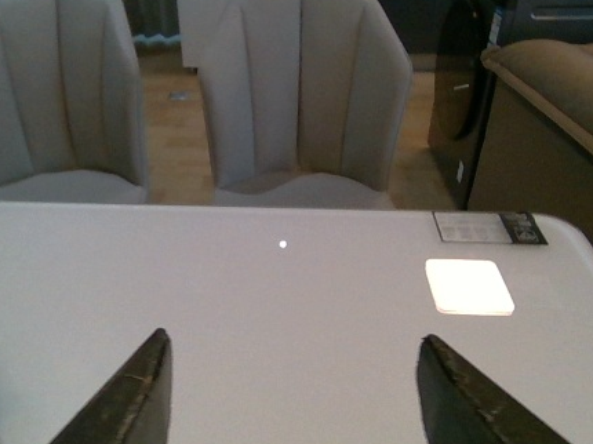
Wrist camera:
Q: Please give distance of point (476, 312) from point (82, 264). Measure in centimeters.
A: Around 47.9 centimetres.
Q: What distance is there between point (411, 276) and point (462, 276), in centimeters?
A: Around 6.2 centimetres.
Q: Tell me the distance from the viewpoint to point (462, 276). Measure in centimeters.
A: Around 68.6 centimetres.
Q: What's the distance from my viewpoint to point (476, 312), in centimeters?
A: Around 63.6 centimetres.
